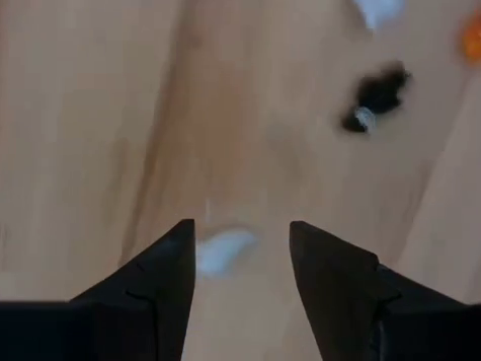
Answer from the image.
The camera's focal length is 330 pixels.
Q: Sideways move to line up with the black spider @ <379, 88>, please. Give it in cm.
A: 6.3 cm to the right, more or less.
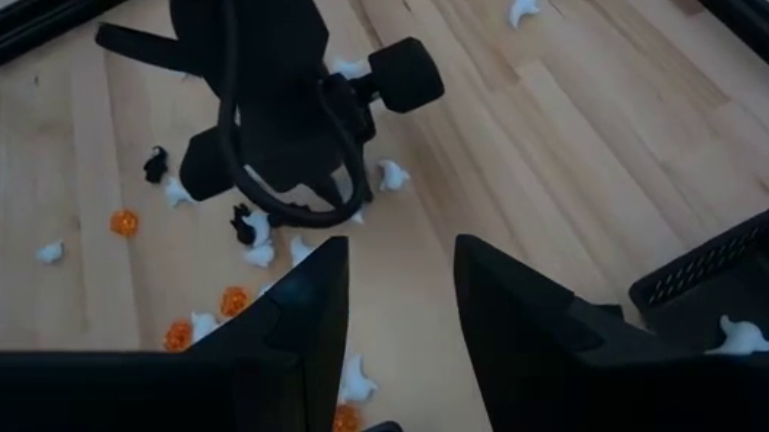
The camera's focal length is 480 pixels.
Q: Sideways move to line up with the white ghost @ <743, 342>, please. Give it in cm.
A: 21.9 cm to the right, more or less.
